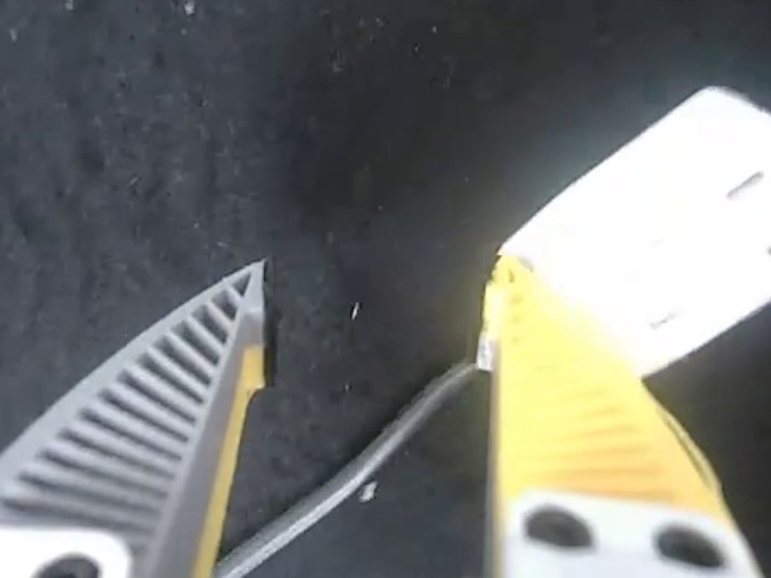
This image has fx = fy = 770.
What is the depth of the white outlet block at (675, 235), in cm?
13.4
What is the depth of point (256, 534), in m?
0.159
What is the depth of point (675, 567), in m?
0.069
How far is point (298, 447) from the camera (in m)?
0.153
